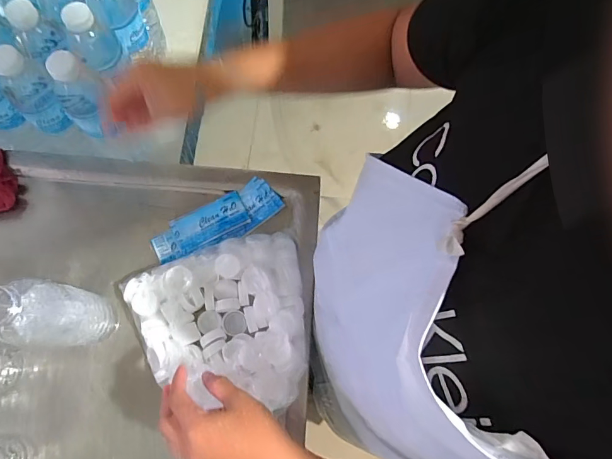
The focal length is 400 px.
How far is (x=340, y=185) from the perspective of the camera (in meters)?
1.493

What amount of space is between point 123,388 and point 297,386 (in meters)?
0.211

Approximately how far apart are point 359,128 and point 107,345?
114.0cm

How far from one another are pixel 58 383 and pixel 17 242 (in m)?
0.198

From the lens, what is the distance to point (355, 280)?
0.332 meters

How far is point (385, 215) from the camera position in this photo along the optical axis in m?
0.306

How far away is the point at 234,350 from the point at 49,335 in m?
0.194

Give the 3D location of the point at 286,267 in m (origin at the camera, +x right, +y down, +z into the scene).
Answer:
(-0.025, 0.047, 0.502)

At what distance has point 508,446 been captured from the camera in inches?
8.24

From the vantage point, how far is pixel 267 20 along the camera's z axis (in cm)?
139.5

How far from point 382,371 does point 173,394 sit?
21.1cm

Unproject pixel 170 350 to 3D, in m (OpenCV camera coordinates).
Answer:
(-0.160, 0.143, 0.465)

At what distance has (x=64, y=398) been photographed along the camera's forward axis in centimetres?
51.5

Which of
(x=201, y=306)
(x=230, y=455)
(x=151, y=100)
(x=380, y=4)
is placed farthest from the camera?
(x=380, y=4)

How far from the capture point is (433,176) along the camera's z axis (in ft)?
0.929

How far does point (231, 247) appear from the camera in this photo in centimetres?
48.7

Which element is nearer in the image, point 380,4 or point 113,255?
point 113,255

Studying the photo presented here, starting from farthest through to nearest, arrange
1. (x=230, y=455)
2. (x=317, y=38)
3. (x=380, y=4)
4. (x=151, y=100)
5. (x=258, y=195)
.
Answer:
(x=380, y=4) > (x=258, y=195) > (x=317, y=38) > (x=151, y=100) > (x=230, y=455)

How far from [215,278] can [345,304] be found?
0.642ft

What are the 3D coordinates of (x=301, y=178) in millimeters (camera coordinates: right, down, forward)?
(-7, -71, 557)

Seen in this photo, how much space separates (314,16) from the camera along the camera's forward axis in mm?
1833

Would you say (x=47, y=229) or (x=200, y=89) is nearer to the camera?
(x=200, y=89)

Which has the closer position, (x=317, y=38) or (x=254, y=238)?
(x=317, y=38)
